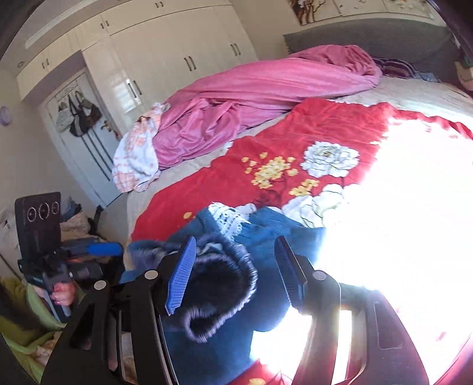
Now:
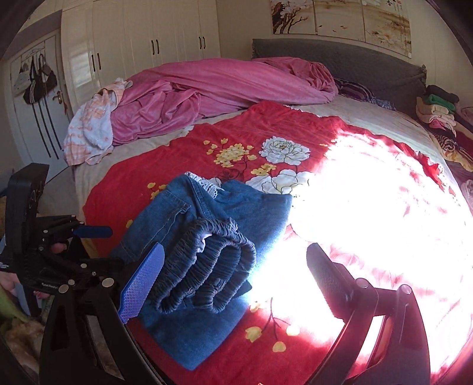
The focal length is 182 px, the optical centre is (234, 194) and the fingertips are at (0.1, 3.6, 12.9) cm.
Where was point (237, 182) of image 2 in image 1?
[269, 210]
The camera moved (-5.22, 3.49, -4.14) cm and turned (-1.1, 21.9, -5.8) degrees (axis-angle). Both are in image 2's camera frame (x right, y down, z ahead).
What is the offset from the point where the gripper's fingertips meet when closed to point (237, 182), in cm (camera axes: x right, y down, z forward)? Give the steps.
Match in image 1: (269, 210)
Lens distortion: small
Without the rotation = (269, 210) rotated by (1.1, -21.9, 5.8) degrees = (197, 206)
Parallax in x = 197 - 237 = -40 px
Pixels from centre = 197 - 234 = -37 px
Depth = (focal length * move right - pixels from centre * move ahead) / parallax = (182 * (-5.22) - (-37) * (-4.14)) / (-40) = (-950.04 - 153.18) / (-40) = -1103.22 / (-40) = 27.6 cm
Right of the camera = (x - centre x) * depth / focal length = (237 - 234) * 27.6 / 182 = 0.5 cm
Down from the camera = (y - centre y) * depth / focal length = (182 - 194) * 27.6 / 182 = -1.8 cm
From the fingertips = (right, down, depth) - fingertips = (0.5, -1.8, 27.6) - (0.1, 3.6, 12.9) = (0.4, -5.4, 14.7) cm
Is that point where the fingertips would close? no
